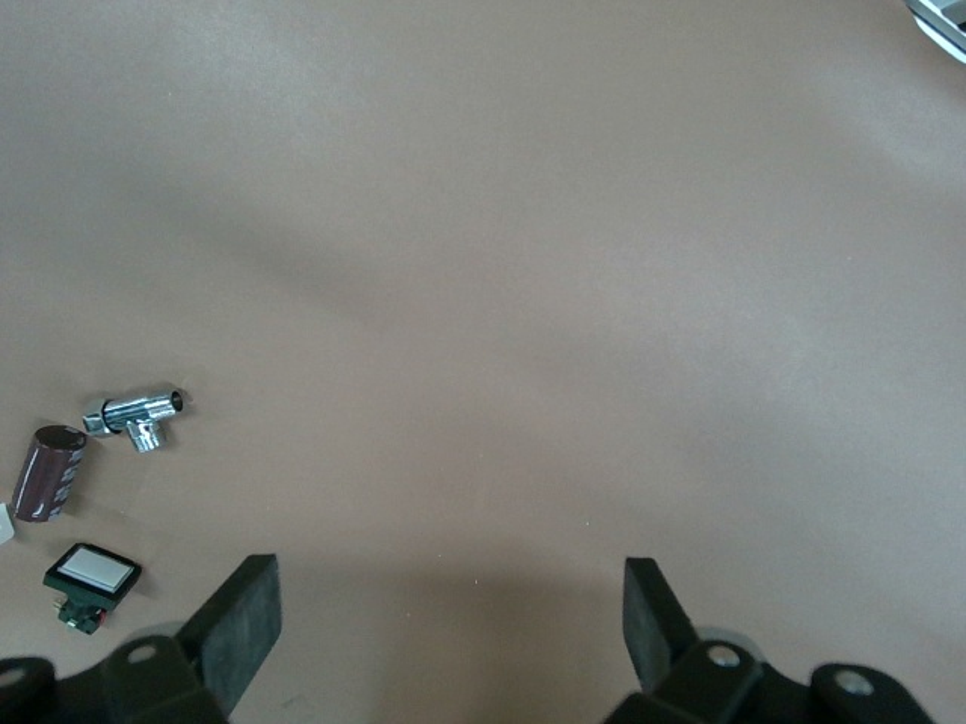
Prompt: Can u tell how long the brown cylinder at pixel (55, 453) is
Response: 68mm

